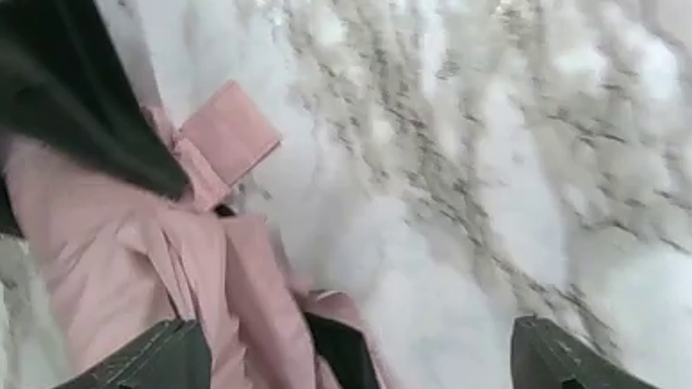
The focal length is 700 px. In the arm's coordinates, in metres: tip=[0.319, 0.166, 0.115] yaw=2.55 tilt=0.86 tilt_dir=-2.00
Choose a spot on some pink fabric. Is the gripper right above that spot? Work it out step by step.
Pink fabric: pixel (129, 259)
Going straight down, the gripper lands at: (423, 291)
Error right in the image: about -0.082 m
Error up in the image: about 0.013 m
Image right, in the arm's axes = (cos(yaw), sin(yaw)) = (cos(2.55), sin(2.55)) = (-0.830, 0.558)
Image up, in the arm's axes = (-sin(yaw), cos(yaw)) = (-0.558, -0.830)
Move = error right * image right + error up * image up = -0.082 * (-0.830, 0.558) + 0.013 * (-0.558, -0.830) = (0.061, -0.057) m
Goal = tip + move = (0.319, 0.166) + (0.061, -0.057) = (0.380, 0.109) m
Distance to move = sqrt(0.061^2 + (-0.057)^2) = 0.083 m
Lined up (within 0.02 m)? 0.083 >= 0.02, so no
